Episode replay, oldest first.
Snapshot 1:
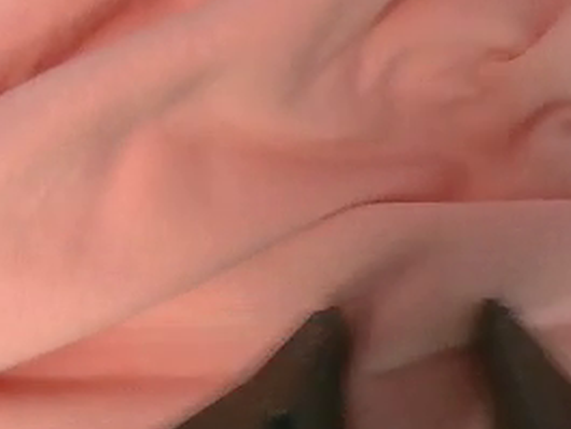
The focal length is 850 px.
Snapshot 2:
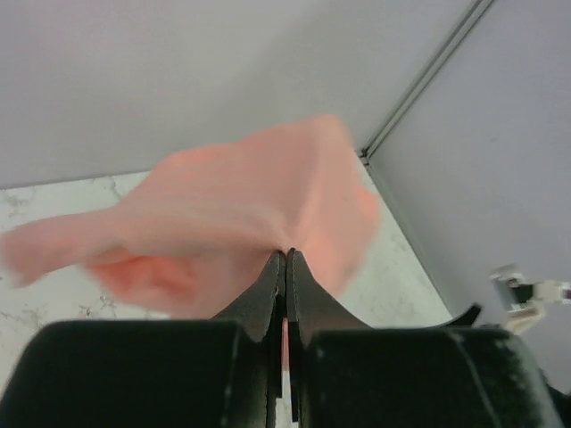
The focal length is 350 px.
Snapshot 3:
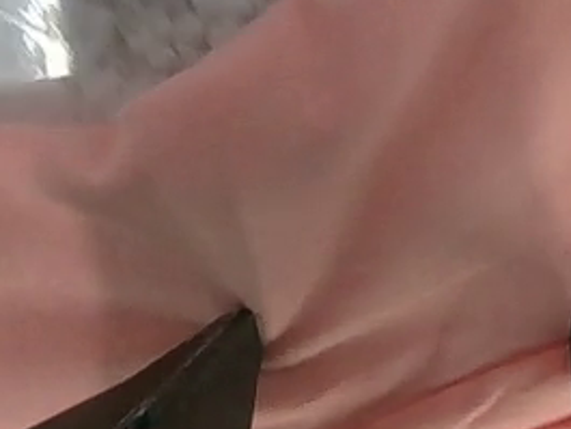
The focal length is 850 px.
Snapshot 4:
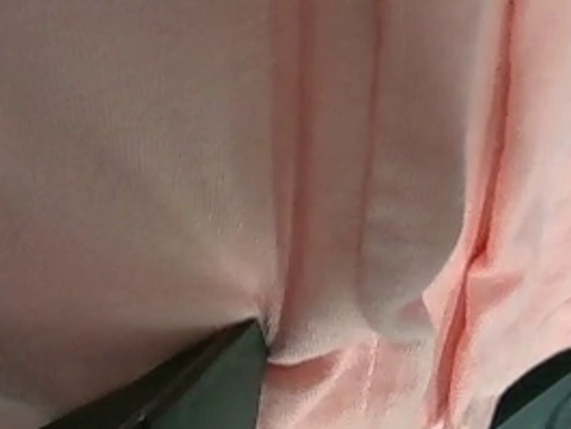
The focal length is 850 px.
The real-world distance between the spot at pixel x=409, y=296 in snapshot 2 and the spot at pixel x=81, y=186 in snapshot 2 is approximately 28.3 inches.
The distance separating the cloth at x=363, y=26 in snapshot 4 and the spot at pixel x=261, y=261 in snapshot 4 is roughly 1.6 inches.
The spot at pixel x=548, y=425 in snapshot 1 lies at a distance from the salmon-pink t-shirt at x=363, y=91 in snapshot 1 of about 3.0 inches.
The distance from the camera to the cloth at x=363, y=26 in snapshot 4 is 4.4 inches.
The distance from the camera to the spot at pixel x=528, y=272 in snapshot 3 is 5.8 inches.
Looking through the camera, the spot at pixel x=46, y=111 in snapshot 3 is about 5.2 inches away.
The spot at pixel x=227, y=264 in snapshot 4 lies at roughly 5.0 inches from the camera.
